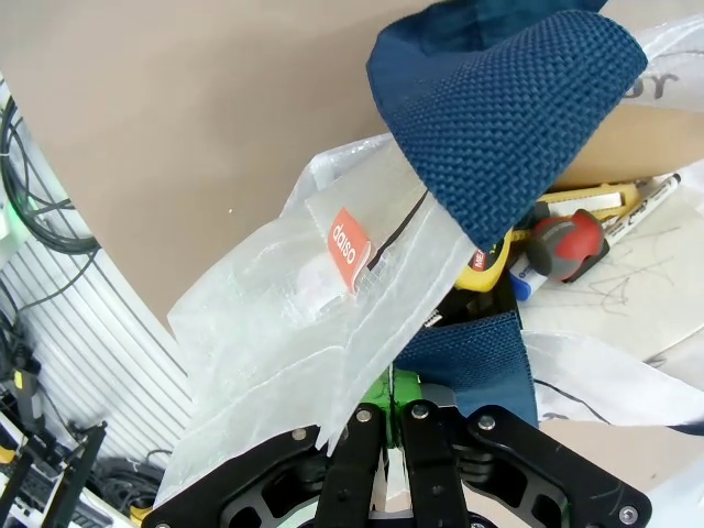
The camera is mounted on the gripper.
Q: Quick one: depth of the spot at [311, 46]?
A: 0.235 metres
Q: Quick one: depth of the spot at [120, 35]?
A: 0.214 metres
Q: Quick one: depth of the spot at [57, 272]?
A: 0.485 metres
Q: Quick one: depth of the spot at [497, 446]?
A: 0.085 metres
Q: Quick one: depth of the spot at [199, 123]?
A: 0.248 metres
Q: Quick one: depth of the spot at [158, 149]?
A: 0.252 metres
